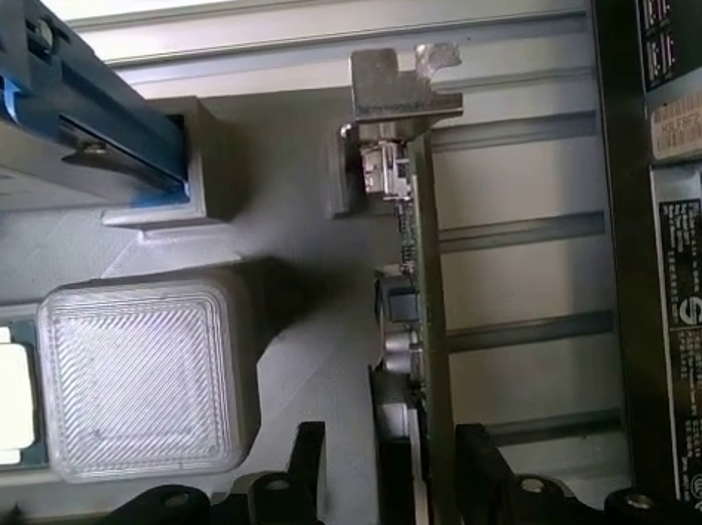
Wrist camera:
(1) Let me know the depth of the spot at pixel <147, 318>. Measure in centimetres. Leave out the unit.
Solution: 8.0
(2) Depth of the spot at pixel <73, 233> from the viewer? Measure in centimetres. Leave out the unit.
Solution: 21.8
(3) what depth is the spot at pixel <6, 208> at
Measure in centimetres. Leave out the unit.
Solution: 20.3
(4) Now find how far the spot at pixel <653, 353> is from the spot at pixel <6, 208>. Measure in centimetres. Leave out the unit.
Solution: 23.8
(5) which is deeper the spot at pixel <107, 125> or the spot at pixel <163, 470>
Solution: spot at pixel <107, 125>
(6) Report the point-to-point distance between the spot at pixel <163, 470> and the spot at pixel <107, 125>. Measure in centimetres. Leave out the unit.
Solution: 7.6
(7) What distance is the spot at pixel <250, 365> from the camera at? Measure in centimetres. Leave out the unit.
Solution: 8.7
